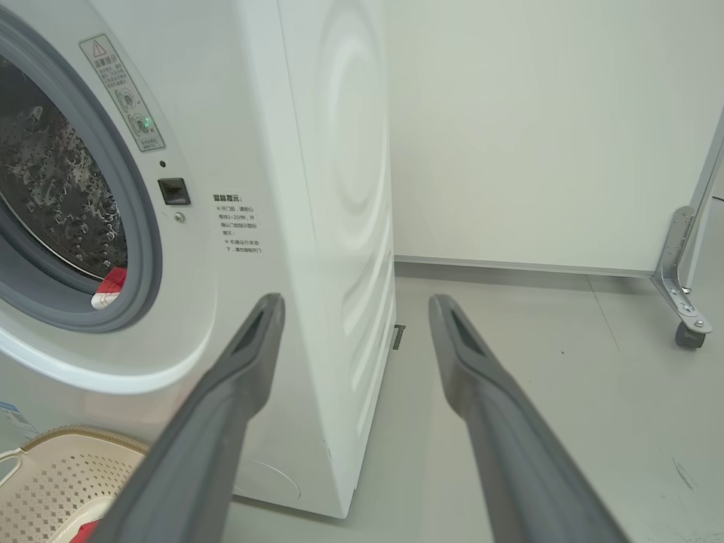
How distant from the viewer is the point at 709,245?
108.3 cm

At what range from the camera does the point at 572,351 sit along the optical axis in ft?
2.497

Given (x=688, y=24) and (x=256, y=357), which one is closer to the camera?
(x=256, y=357)

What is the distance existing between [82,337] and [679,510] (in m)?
0.811

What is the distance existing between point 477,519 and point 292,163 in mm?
511

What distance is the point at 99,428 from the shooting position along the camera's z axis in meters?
0.480

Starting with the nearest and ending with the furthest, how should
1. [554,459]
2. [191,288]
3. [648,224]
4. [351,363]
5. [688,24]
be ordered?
[554,459], [191,288], [351,363], [688,24], [648,224]

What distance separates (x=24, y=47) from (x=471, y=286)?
3.056 feet

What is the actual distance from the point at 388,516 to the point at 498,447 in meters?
0.532

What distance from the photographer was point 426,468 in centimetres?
55.7

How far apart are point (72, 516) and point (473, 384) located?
709mm

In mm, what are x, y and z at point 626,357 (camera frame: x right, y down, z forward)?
(517, 169, 734)

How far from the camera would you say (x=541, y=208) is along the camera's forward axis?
83.9 cm

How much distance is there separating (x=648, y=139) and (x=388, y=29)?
54.0 centimetres

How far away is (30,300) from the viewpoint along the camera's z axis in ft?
1.330

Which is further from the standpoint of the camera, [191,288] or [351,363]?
[351,363]

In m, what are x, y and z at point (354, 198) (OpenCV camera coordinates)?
(-0.013, -0.089, 0.449)

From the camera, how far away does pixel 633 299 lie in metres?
0.897

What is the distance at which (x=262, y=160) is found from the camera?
0.242 meters

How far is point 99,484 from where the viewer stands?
50.6cm

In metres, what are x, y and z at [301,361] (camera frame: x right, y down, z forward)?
(-0.057, 0.081, 0.326)

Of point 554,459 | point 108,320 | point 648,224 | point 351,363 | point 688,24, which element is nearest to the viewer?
point 554,459

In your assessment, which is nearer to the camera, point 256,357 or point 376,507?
point 256,357
